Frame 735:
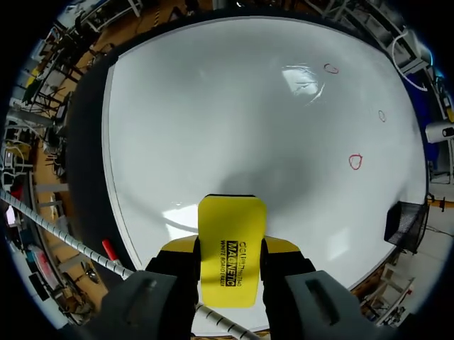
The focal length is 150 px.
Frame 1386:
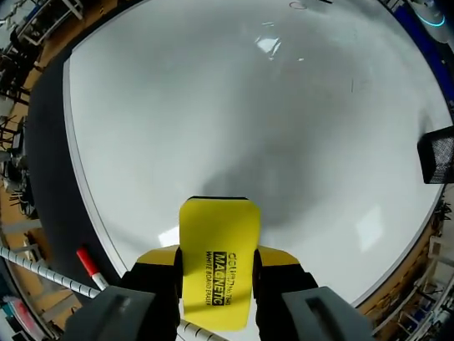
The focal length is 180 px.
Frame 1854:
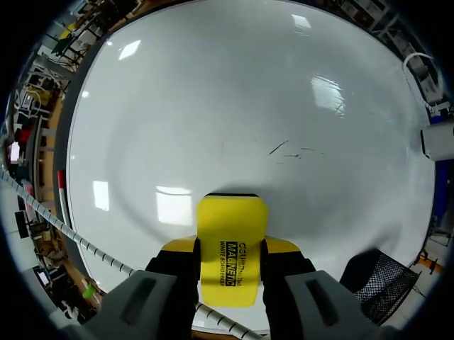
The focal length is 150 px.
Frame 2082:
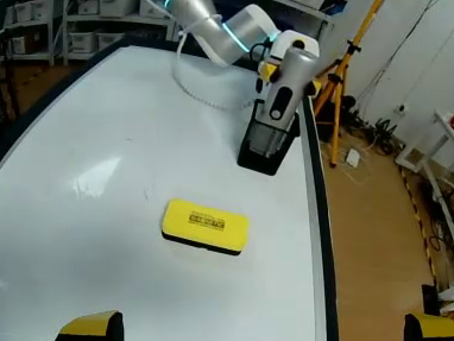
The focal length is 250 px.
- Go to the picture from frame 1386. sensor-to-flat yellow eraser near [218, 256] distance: 9.1 centimetres.
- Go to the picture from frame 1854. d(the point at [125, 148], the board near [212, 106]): 10.6 centimetres.
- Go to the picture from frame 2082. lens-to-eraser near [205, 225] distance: 31.0 centimetres.
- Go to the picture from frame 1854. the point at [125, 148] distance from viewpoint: 13.4 centimetres.
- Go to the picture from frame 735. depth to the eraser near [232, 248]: 9.1 centimetres.
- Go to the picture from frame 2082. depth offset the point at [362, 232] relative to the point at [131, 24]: -47.0 centimetres.
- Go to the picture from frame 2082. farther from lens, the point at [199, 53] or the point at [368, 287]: The point at [368, 287].
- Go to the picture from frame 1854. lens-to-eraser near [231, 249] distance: 9.1 centimetres.
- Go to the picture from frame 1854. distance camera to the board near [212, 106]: 12.7 centimetres.
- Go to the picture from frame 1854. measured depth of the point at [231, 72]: 12.5 centimetres.
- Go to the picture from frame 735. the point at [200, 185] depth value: 16.1 centimetres.
